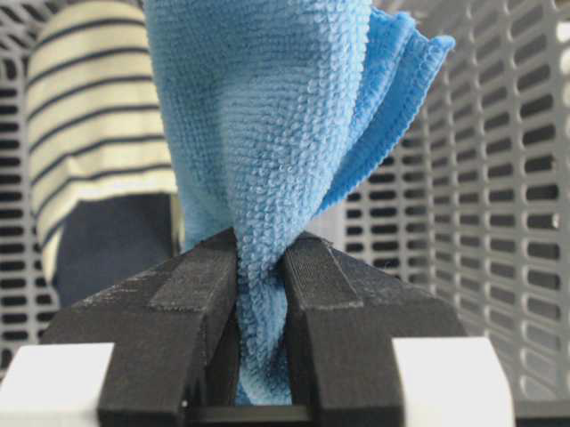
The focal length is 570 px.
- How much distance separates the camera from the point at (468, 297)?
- 36.0 centimetres
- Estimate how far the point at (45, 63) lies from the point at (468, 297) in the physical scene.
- 29.3 centimetres
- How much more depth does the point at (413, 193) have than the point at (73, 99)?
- 11.8 centimetres
